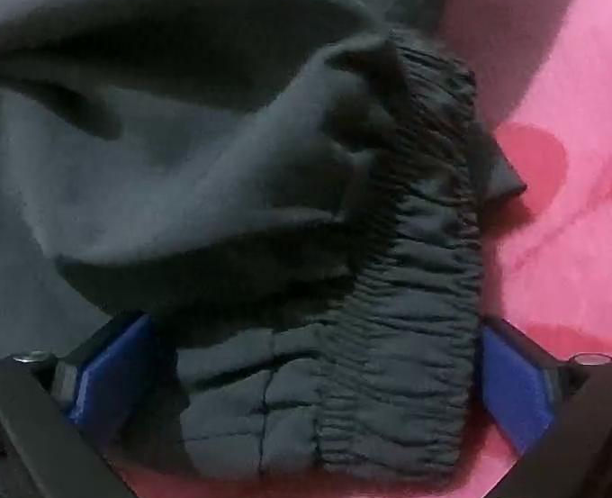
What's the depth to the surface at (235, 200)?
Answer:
Estimated at 134 mm.
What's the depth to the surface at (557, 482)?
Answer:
Estimated at 71 mm.
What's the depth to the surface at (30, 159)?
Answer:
Estimated at 151 mm.
